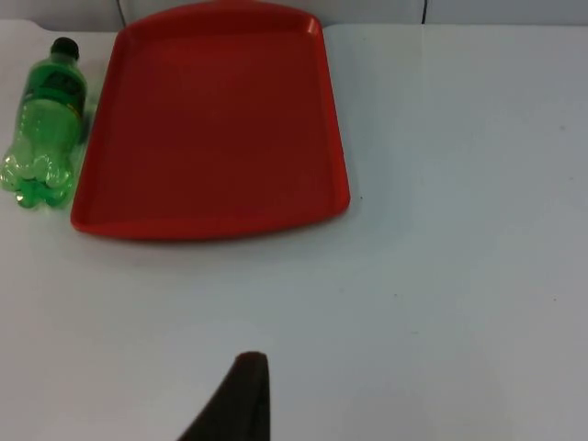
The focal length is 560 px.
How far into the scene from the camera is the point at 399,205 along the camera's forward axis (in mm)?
521

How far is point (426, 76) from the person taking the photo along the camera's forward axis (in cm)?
64.8

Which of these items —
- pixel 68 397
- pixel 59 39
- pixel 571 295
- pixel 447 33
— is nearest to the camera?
pixel 68 397

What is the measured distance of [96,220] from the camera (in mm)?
517

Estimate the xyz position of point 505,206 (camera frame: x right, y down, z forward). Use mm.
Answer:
(194, -28, 515)

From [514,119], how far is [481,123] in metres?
0.035

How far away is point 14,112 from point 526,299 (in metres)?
0.563

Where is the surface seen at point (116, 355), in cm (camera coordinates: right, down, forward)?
(-13.5, 9.1, 43.1)

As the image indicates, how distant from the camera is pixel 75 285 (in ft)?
1.558

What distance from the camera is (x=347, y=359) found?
16.56 inches

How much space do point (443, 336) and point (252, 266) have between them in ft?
0.545

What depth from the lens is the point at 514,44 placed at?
0.684 meters

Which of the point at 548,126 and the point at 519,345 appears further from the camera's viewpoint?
the point at 548,126

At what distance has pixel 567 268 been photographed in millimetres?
467

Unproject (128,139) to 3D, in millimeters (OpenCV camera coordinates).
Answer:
(-173, -103, 591)

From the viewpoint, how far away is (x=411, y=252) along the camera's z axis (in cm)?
48.4

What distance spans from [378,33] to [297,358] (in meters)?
0.466

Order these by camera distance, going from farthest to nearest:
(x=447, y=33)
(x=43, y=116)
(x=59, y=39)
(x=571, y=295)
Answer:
(x=447, y=33) → (x=59, y=39) → (x=43, y=116) → (x=571, y=295)

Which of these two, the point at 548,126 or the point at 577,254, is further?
the point at 548,126

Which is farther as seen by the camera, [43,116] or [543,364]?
[43,116]

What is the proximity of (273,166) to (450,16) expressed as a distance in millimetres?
338

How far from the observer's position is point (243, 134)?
59.0 cm

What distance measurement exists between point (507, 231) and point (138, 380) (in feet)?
1.091
